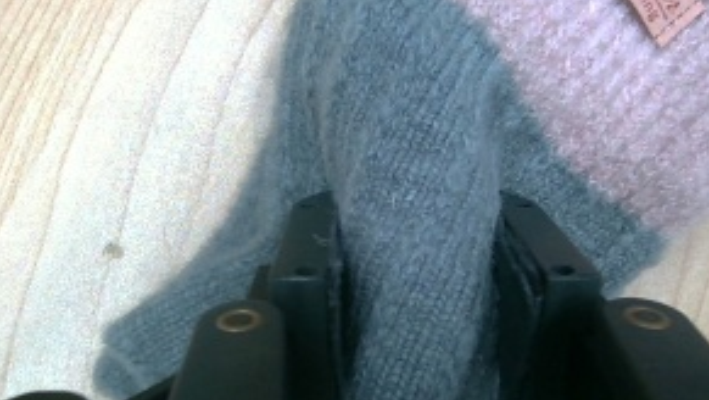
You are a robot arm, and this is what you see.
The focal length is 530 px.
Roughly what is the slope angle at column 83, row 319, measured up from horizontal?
0 degrees
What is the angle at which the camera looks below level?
78 degrees
